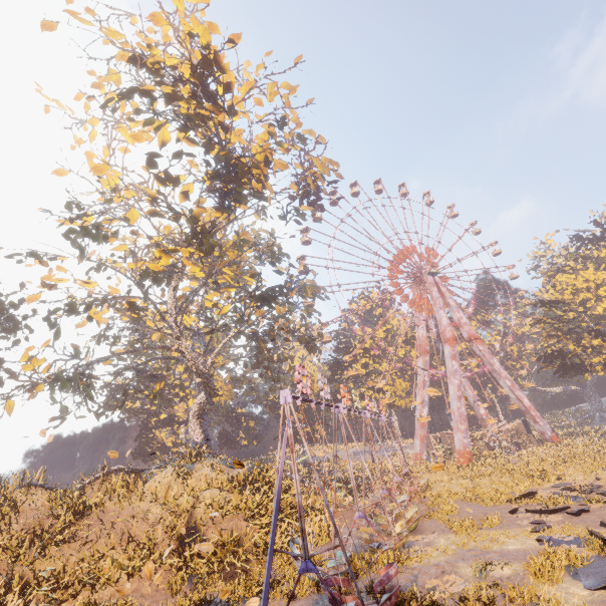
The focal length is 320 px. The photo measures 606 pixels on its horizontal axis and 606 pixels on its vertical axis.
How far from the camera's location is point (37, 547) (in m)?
14.2

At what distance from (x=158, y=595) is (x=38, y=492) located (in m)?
9.50

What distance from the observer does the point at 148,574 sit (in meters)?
8.24

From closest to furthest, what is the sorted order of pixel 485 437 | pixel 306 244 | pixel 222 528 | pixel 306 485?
1. pixel 222 528
2. pixel 306 485
3. pixel 485 437
4. pixel 306 244

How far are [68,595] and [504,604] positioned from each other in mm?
15924

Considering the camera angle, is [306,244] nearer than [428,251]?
Yes

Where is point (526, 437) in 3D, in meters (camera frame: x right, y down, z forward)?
(29.50, 17.90, 42.91)

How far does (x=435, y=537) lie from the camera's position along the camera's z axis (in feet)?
49.2

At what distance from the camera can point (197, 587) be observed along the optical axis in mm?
13015

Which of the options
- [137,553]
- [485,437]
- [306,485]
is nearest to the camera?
[137,553]

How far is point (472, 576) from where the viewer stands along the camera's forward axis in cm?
1050

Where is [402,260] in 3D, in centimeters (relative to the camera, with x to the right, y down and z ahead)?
(1632, -694, 5306)

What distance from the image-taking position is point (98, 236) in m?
14.4

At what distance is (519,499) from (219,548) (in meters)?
16.6

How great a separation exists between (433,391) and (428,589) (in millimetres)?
8199

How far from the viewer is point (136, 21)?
14462 mm

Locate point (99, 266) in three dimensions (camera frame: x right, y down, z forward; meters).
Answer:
(-19.01, -3.40, 29.67)

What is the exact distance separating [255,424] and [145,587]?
49693 millimetres

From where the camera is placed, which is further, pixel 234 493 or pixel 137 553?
pixel 234 493

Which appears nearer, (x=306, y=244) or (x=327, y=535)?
(x=327, y=535)

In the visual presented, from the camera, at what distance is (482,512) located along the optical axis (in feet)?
58.3

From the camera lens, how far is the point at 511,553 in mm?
11660

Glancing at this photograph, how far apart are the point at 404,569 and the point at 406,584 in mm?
1239
